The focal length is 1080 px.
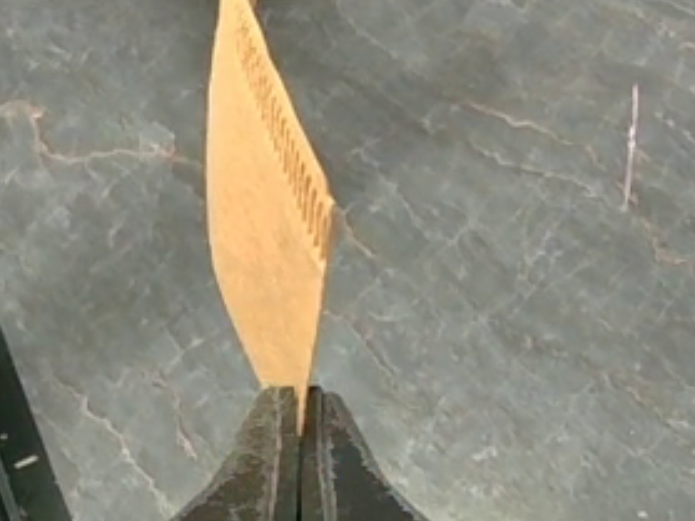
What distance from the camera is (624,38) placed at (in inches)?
20.99

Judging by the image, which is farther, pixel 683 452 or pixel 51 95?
pixel 51 95

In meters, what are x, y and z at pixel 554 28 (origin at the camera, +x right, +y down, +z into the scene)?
(0.104, -0.117, 0.548)

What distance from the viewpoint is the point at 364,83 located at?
1.847 feet

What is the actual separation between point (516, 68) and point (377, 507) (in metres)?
0.466

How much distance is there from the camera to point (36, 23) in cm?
65.3

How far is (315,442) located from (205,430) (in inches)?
15.12

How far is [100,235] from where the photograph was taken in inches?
22.16

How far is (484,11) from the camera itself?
0.564 meters

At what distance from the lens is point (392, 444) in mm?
468

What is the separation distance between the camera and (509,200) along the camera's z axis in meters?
0.509

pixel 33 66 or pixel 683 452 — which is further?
pixel 33 66

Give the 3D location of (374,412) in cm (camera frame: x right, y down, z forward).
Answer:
(1.2, 6.8, 47.7)

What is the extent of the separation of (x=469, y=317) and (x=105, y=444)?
18.1cm

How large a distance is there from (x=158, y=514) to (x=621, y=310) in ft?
0.738

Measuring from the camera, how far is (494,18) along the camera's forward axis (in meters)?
0.560

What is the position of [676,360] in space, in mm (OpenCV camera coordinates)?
(137, 42, 452)

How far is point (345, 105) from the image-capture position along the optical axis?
0.560 meters

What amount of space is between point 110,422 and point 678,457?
0.848 ft

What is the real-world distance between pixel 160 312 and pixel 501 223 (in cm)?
17.2
